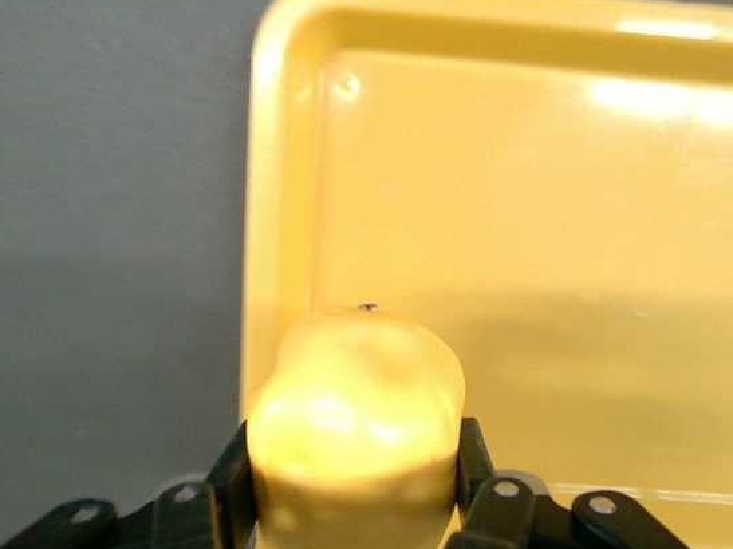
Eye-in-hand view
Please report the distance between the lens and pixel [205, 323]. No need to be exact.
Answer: Somewhere near 27 centimeters.
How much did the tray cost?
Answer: Can't tell from the photo.
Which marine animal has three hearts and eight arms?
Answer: An octopus.
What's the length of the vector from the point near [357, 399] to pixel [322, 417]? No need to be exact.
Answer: The distance is about 1 centimeter.
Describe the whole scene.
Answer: A black two-fingered gripper holds a rounded, shiny yellow object with a small dark spot at its tip. Behind it is a yellow tray with a raised rim and rounded corner, resting on a plain grey surface. Bright reflections show on both the tray and the held object.
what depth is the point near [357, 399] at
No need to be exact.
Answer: Estimated at 14 centimeters.
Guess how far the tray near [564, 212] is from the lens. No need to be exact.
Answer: Maybe 25 centimeters.
